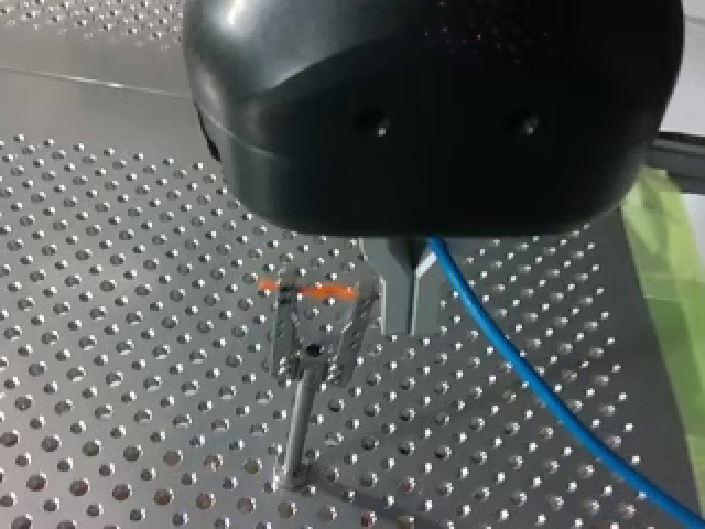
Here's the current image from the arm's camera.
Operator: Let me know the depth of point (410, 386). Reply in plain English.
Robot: Point (410, 386) lies at roughly 385 millimeters from the camera.
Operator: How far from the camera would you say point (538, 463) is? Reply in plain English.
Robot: From the lens, point (538, 463) is about 363 millimeters away.
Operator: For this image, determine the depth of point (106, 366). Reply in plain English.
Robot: In camera coordinates, point (106, 366) has a depth of 364 millimeters.
